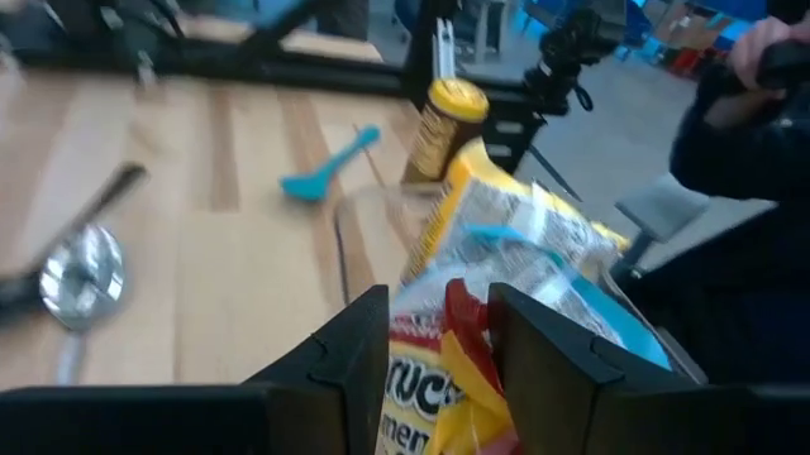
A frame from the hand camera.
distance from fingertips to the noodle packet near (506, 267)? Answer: Approximately 2.3 inches.
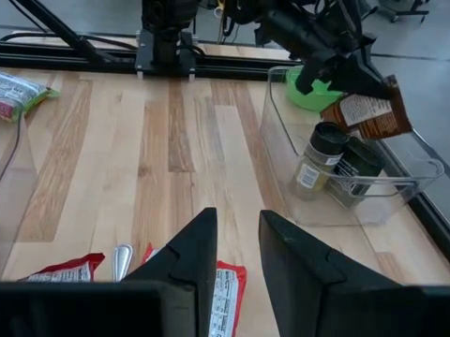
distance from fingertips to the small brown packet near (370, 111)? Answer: Approximately 15.4 inches.
